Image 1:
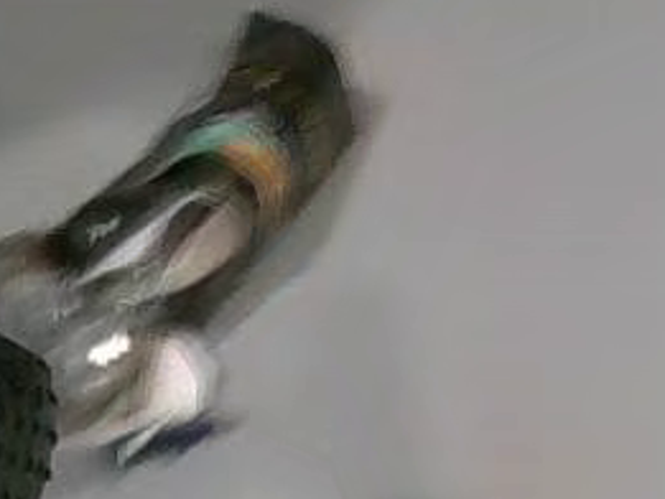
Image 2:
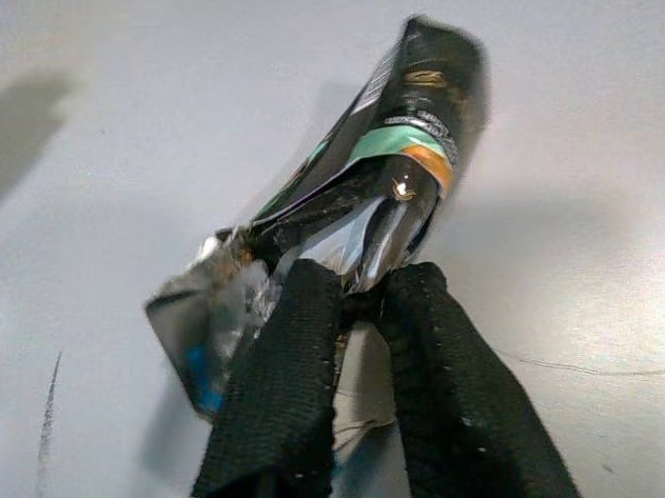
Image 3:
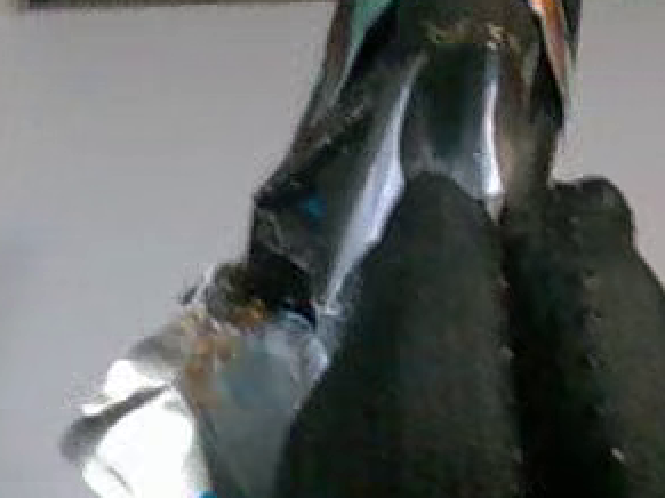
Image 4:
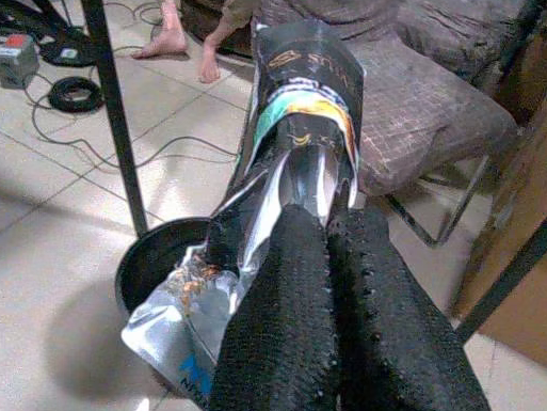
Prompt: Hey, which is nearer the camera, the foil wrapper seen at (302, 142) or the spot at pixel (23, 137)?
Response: the foil wrapper seen at (302, 142)

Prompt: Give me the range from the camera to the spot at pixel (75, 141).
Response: 1.209m

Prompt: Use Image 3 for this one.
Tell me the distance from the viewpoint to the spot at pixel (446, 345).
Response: 0.065m

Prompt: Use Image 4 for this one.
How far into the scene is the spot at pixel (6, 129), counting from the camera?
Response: 1.223m

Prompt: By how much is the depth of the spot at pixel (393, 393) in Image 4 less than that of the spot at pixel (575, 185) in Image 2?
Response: 0.065m

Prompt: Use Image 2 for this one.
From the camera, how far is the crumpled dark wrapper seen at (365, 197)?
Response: 0.105m

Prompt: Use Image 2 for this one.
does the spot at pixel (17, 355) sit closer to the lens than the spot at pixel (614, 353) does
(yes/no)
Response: no

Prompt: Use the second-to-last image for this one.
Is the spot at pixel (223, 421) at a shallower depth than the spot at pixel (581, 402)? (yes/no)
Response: no

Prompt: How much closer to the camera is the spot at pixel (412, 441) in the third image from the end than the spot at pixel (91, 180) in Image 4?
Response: 1.042m

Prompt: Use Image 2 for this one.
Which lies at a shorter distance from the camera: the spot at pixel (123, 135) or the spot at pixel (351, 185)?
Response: the spot at pixel (351, 185)

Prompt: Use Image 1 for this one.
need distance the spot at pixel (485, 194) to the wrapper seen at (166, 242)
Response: 0.077m

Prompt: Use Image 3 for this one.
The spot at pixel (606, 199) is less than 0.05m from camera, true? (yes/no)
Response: no

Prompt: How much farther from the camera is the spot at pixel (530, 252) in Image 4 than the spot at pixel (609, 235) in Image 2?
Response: 0.454m

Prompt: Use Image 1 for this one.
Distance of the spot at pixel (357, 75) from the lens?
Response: 0.283m

